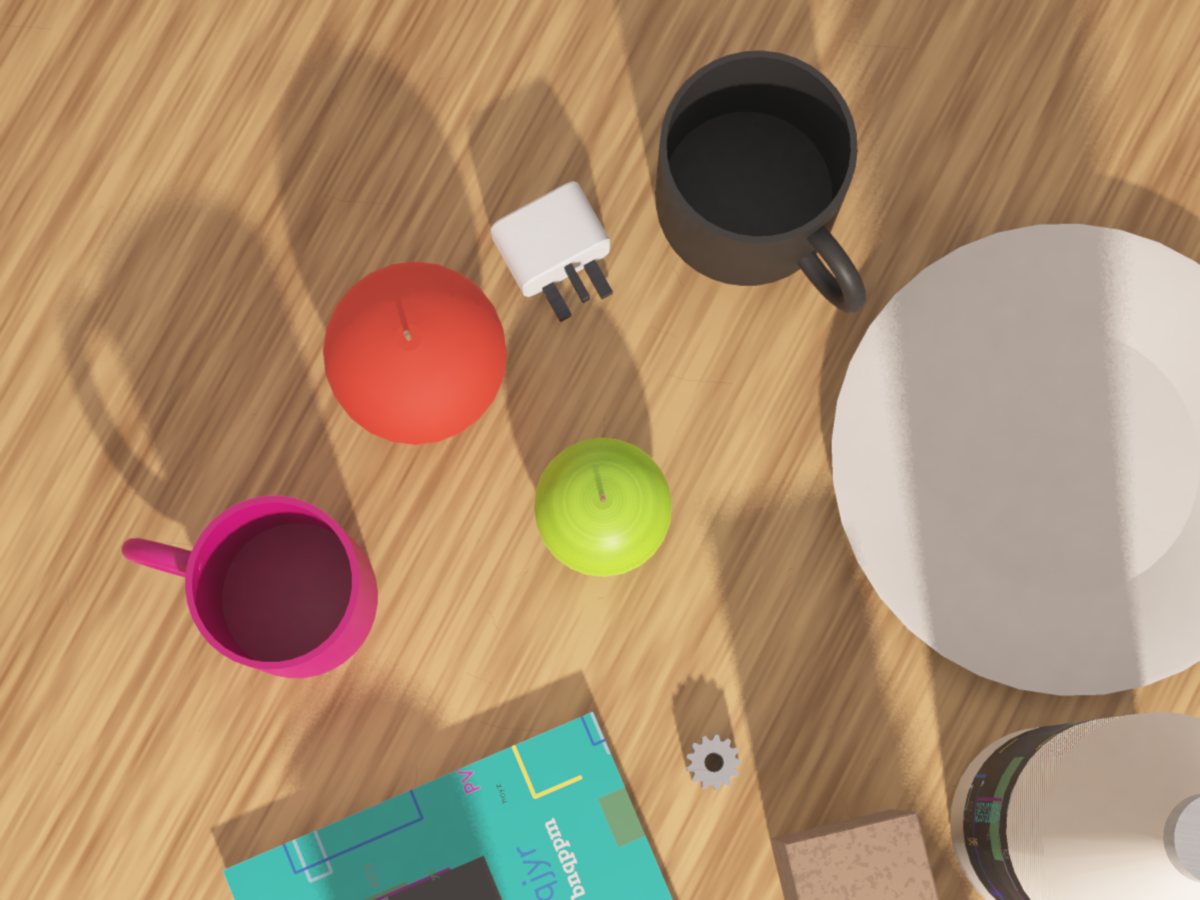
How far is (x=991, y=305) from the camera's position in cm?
111.9

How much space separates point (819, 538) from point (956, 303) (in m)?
0.13

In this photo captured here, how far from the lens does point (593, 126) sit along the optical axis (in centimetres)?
114.2

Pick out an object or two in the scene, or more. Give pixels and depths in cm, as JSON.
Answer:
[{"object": "mug", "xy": [273, 586], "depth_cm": 110.8}, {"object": "plate", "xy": [1034, 458], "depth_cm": 111.5}]

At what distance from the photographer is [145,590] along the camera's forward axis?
3.647 ft

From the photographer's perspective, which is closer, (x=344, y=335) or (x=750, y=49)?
(x=344, y=335)

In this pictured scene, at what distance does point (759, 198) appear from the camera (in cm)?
113.3

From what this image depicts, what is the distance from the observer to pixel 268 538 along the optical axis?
3.644ft

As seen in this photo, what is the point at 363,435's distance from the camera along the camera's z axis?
3.679ft

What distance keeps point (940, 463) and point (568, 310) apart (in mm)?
186

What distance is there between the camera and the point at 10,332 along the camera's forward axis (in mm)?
1128

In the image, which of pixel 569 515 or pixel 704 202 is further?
pixel 704 202

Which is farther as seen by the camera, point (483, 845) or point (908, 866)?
point (483, 845)

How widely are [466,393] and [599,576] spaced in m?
0.11

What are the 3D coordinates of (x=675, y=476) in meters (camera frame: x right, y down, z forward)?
(0.035, 0.012, 1.118)

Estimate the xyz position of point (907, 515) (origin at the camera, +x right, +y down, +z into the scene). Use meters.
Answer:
(0.141, 0.030, 1.106)

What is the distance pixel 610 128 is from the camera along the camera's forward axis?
114.1 cm

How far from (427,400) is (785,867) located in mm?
254
